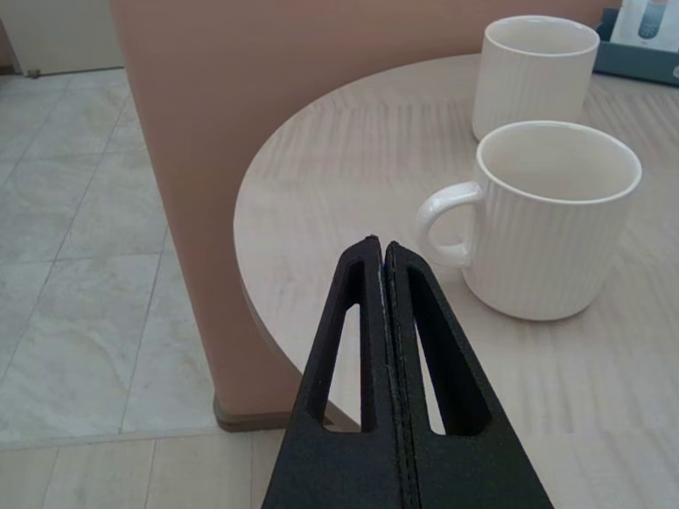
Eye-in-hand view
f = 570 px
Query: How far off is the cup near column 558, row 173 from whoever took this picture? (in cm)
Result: About 35.8 centimetres.
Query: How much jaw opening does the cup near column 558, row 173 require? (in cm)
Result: Approximately 9.1 centimetres.
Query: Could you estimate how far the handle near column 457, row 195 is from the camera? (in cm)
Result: I'd estimate 32.2 centimetres.
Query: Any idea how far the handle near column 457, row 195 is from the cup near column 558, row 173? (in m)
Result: Somewhere around 0.085 metres.
